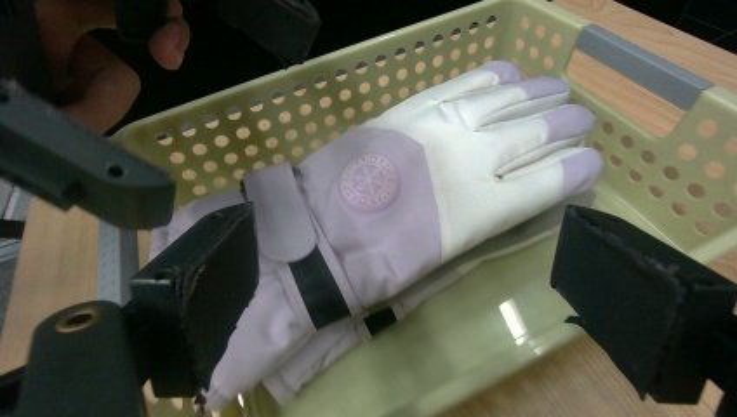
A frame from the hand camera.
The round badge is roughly 28 mm across.
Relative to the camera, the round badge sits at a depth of 184 mm.
